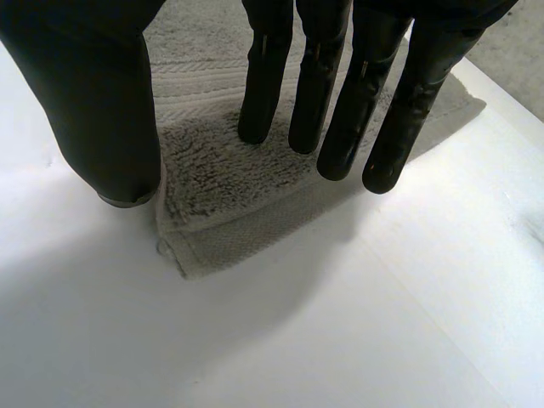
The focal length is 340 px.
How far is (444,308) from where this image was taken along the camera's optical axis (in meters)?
0.159

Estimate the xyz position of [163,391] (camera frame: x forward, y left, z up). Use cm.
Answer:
(9.4, 3.0, -5.4)

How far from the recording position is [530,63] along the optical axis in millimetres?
510

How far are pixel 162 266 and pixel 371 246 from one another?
99mm

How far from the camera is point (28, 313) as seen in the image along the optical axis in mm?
92

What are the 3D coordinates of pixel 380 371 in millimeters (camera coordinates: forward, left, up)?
(124, -42, -63)

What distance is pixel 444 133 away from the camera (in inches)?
11.28

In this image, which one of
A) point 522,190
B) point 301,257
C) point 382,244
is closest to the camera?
point 301,257

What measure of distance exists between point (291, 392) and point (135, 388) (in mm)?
47

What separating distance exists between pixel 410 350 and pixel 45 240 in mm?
140

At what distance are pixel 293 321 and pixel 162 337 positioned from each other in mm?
46

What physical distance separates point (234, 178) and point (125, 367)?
85 mm

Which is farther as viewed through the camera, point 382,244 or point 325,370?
point 382,244

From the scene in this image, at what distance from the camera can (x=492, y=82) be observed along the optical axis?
529mm

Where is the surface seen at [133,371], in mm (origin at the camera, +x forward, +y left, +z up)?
(94, 38, -48)

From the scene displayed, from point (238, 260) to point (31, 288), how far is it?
0.213 ft

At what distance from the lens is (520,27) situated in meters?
0.504

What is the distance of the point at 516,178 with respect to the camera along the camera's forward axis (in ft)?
0.979

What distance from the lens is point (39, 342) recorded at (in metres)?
0.089

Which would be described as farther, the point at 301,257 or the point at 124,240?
the point at 301,257

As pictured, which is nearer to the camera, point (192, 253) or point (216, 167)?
point (192, 253)

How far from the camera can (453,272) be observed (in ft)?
0.584

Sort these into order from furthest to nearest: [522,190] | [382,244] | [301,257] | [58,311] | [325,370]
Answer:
[522,190]
[382,244]
[301,257]
[325,370]
[58,311]
